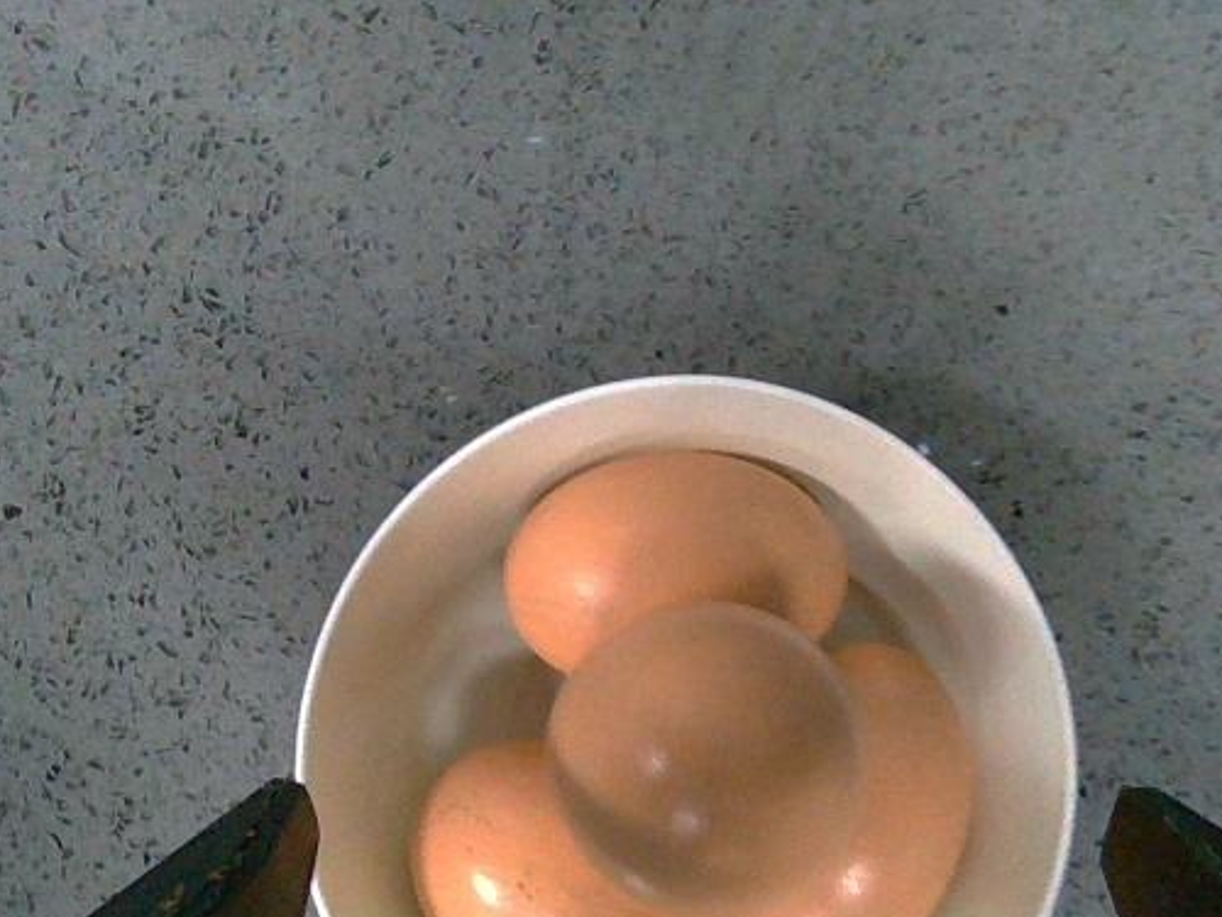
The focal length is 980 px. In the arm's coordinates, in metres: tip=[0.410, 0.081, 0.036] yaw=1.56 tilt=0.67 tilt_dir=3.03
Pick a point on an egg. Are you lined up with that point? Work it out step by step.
Egg: at (705, 761)
Where the gripper would land if it went straight down: (662, 797)
Gap right in the picture ~ 0.006 m
Gap up in the picture ~ 0.004 m
Picture right, in the arm's axes = (cos(yaw), sin(yaw)) = (cos(1.56), sin(1.56)) = (0.011, 1.000)
Picture up, in the arm's axes = (-sin(yaw), cos(yaw)) = (-1.000, 0.011)
Move = gap right * picture right + gap up * picture up = 0.006 * (0.011, 1.000) + 0.004 * (-1.000, 0.011) = (-0.004, 0.006) m
New position = tip + move = (0.410, 0.081) + (-0.004, 0.006) = (0.406, 0.087) m
Distance to move = sqrt((-0.004)**2 + 0.006**2) = 0.007 m
Lined up (within 0.02 m)? 0.007 < 0.02, so yes
